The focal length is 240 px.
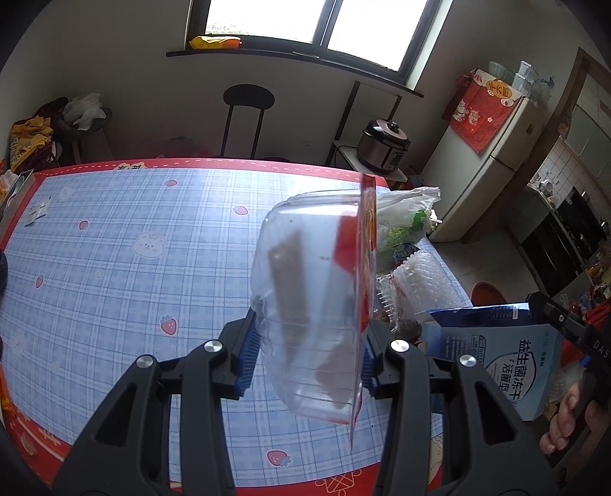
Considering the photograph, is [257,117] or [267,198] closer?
[267,198]

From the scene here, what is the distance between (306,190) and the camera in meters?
0.522

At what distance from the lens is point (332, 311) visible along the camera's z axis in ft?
0.292

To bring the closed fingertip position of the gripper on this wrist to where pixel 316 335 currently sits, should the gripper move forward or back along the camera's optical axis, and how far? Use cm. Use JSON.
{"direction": "back", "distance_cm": 3.8}

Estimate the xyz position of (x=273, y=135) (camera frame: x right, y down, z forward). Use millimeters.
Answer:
(-197, -661, 1303)

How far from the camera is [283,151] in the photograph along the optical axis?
142.6cm

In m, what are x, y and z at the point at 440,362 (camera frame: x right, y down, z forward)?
(0.052, 0.046, 0.072)

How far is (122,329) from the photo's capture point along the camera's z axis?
9.71 inches

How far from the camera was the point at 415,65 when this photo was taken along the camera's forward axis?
114.1 centimetres

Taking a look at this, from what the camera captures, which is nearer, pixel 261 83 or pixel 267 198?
pixel 267 198

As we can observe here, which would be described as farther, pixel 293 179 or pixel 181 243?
pixel 293 179

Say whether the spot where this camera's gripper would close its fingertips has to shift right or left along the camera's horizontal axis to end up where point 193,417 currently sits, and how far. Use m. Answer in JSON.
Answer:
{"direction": "left", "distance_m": 0.030}

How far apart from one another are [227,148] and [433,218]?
1211mm

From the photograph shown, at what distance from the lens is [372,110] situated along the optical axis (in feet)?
4.295

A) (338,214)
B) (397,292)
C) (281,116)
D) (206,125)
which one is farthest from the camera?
(281,116)

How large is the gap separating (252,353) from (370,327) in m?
0.051

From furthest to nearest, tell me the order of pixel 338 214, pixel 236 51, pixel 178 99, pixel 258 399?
pixel 178 99 → pixel 236 51 → pixel 258 399 → pixel 338 214

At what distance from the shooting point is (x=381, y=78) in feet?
3.653

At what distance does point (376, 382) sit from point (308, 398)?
5.0cm

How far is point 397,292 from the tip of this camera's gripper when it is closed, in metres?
0.230

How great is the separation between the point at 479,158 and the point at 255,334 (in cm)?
167.8

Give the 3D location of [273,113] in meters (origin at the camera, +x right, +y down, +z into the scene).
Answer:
(-0.187, -0.747, 1.177)

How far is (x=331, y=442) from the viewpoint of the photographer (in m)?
0.228

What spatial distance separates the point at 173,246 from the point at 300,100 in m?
1.160

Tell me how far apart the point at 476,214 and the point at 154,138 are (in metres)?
2.323

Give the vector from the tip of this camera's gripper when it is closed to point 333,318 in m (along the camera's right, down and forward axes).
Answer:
(0.011, -0.006, -0.041)

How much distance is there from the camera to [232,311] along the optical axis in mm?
317
